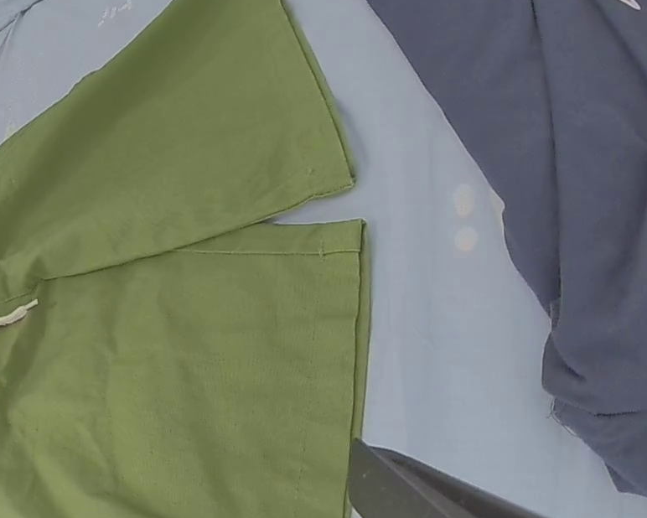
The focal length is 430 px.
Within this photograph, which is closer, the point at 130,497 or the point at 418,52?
the point at 130,497

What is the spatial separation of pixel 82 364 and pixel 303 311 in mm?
151

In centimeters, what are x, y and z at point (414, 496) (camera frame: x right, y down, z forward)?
(1.9, 4.2, 7.8)

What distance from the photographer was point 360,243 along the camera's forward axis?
218 mm

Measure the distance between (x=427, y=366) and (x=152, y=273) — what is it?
16.6 cm

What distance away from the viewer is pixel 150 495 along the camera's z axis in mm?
200

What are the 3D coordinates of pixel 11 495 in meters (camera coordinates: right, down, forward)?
(-0.189, 0.164, 0.212)

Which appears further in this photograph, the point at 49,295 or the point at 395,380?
the point at 49,295

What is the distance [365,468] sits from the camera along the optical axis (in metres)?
0.095

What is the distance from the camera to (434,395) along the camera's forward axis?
0.189 m

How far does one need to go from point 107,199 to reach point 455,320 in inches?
8.66

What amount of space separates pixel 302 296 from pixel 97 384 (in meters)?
0.140

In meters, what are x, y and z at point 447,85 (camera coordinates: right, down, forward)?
(0.070, -0.088, 0.231)

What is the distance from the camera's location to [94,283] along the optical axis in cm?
26.9

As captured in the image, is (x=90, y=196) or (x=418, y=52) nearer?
(x=418, y=52)

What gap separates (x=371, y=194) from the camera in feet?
0.756

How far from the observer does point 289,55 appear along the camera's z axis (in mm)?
280

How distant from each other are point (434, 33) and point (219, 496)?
27.2 centimetres

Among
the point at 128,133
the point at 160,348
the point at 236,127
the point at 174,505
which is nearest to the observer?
the point at 174,505

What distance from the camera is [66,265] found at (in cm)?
26.6

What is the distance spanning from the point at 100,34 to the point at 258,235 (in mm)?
355

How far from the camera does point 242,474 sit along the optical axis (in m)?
0.195

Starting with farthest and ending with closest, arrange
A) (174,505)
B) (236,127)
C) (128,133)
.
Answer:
(128,133), (236,127), (174,505)
